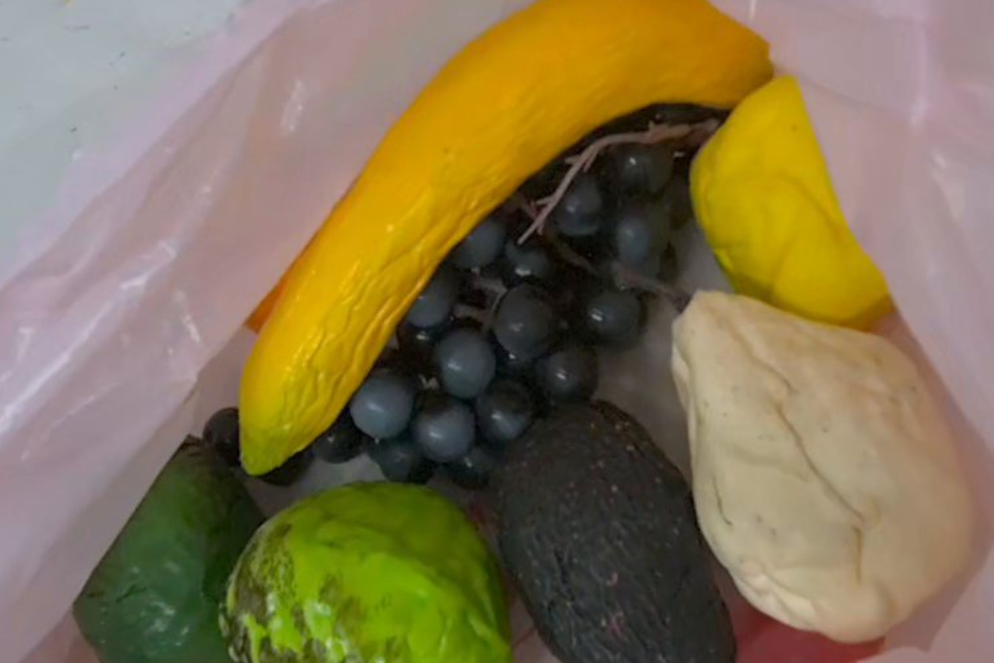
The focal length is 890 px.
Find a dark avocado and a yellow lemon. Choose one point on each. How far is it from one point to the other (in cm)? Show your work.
Dark avocado: pixel (605, 546), depth ≈ 22.3 cm
Yellow lemon: pixel (772, 225), depth ≈ 22.2 cm
Difference in the image plane ≈ 8.5 cm
Depth difference = 22.3 - 22.2 = 0.1 cm
Total distance = √(difference in the image plane² + depth difference²) = √(8.5² + 0.1²) = 8.5 cm
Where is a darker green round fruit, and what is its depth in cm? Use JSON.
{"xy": [153, 590], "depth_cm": 24.2}
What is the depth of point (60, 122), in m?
0.359
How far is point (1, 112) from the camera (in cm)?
36.5
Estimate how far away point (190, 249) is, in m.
0.197
